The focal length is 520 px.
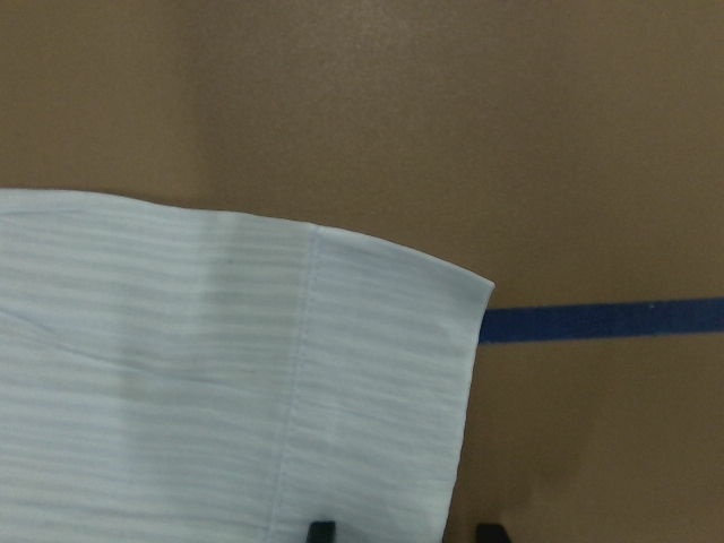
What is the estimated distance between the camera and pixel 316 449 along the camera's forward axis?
0.146 m

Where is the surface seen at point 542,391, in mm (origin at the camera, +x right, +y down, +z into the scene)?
(51, 35, 149)

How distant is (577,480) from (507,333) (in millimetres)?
46

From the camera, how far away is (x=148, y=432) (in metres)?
0.146

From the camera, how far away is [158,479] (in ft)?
0.477

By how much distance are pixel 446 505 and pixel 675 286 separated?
9.0cm

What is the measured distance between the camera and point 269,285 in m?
0.146

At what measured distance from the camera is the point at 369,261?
0.146 m

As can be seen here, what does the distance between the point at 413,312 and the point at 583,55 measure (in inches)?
3.43

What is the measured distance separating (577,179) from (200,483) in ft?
0.446

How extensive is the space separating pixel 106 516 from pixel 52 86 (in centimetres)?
12.2

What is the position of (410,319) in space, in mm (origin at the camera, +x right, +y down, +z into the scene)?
(13, 14, 146)

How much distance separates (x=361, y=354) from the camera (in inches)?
5.75

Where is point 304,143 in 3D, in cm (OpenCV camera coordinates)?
(-1.7, -3.6, 14.8)

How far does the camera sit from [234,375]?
0.478 feet

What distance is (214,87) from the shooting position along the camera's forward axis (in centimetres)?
14.8

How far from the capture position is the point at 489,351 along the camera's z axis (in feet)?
0.487

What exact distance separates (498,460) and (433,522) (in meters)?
0.025
